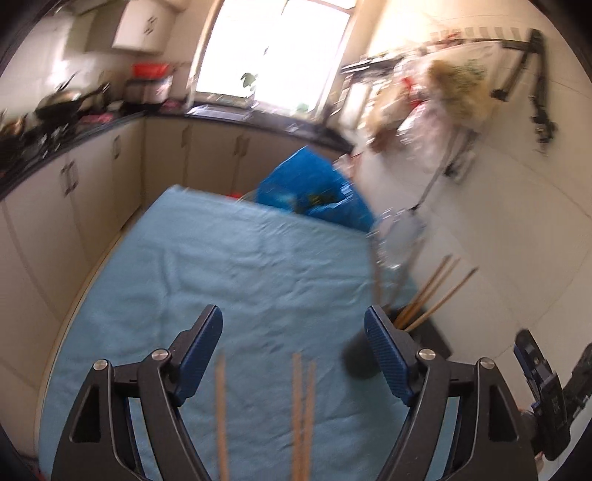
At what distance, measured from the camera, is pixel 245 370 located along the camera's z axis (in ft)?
0.892

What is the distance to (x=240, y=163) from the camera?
55.41 inches

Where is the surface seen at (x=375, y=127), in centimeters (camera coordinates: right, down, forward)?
(38.6, -57.0, 92.0)

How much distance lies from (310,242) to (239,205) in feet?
0.702

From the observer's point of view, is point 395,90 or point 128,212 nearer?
point 395,90

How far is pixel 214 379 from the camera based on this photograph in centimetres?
24.5

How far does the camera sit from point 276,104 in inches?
67.01

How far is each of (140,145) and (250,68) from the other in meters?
1.114

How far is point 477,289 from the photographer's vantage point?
0.448 metres

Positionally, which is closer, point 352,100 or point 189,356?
point 189,356

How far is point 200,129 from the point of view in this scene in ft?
4.011

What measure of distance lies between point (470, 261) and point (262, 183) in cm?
69.0

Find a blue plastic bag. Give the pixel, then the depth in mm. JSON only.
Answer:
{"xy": [315, 192], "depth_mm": 886}

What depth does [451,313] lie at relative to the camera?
515mm

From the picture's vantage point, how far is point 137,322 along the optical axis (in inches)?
10.21

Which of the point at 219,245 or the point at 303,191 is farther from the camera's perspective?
the point at 303,191

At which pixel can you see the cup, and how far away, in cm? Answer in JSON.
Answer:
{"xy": [357, 365], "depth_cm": 31.6}

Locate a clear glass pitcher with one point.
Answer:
[402,241]

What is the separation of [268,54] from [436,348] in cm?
217.4

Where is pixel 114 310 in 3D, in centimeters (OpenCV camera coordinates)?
(-27.0, 9.4, 25.4)
